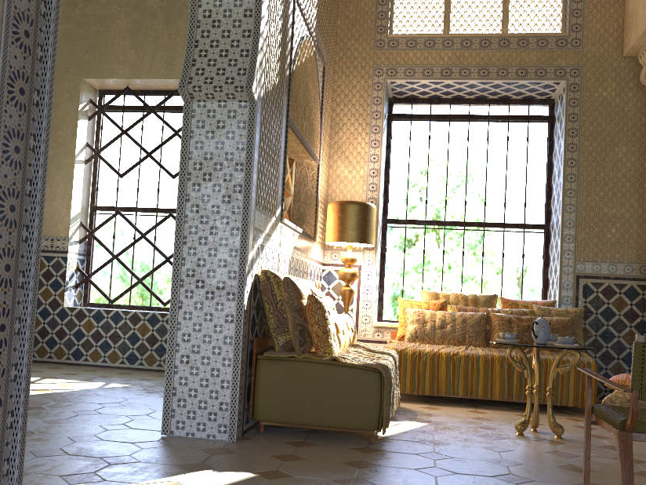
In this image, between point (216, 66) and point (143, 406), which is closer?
point (216, 66)

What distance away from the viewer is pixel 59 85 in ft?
40.1

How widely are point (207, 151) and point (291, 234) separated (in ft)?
7.37

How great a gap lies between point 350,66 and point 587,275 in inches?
197

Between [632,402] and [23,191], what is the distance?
375cm

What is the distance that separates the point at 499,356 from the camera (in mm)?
9468

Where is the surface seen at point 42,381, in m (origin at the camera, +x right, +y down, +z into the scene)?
(-3.88, 1.91, 9.48)

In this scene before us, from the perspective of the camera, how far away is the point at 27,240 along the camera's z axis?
286 centimetres

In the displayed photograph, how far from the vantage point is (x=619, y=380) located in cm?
841

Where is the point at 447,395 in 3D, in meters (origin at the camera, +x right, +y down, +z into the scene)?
(1.70, 2.09, 9.49)

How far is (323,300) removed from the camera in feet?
22.9

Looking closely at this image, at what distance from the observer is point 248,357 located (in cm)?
662

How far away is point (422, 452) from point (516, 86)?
716 centimetres

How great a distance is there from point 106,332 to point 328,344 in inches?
248

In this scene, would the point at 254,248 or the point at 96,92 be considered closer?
the point at 254,248

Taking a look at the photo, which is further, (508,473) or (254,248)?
(254,248)

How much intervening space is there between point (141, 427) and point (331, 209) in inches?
185

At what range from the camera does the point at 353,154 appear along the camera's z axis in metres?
11.4

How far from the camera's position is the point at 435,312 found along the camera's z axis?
10283 mm

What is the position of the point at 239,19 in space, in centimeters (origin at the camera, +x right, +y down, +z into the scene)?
(-78, -207, 650)

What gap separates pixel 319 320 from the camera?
6.67m

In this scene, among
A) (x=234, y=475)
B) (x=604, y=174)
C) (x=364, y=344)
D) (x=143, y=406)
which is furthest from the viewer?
(x=604, y=174)

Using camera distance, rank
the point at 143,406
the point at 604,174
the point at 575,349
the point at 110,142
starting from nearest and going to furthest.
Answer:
the point at 575,349 < the point at 143,406 < the point at 604,174 < the point at 110,142
